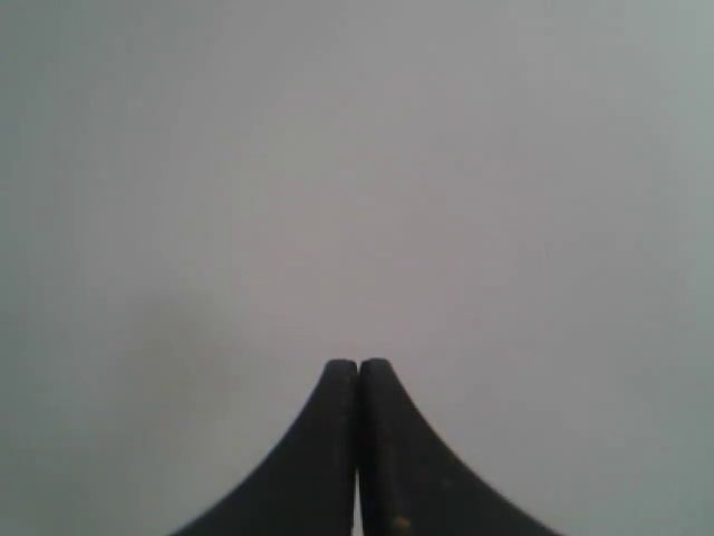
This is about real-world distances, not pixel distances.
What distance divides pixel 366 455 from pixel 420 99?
0.304 m

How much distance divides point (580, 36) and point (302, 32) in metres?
0.186

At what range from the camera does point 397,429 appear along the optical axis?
87mm

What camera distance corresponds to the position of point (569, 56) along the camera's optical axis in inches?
14.62

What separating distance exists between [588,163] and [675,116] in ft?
0.219

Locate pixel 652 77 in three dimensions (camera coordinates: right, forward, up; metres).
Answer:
(0.199, 0.372, 0.113)

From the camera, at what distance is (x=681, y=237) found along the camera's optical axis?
370 mm

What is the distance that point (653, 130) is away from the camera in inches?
14.61

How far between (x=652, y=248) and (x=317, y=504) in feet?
1.197

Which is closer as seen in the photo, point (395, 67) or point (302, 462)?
point (302, 462)

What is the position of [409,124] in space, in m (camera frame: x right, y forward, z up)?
(0.036, 0.365, 0.080)

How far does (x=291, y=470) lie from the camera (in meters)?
0.075

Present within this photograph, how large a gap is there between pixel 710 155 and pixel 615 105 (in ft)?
0.233

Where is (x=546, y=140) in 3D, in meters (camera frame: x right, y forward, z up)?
(0.127, 0.369, 0.070)

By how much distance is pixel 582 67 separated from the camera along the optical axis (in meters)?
0.371

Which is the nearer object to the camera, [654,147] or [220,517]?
[220,517]

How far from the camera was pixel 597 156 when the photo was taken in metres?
0.370

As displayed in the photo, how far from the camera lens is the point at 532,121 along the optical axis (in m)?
0.369

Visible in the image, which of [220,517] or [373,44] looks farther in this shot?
[373,44]

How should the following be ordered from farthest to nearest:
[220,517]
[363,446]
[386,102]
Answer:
[386,102] > [363,446] > [220,517]

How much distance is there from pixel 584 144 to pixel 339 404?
330mm

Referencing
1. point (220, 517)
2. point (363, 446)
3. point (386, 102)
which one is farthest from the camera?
point (386, 102)

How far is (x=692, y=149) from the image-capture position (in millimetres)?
371
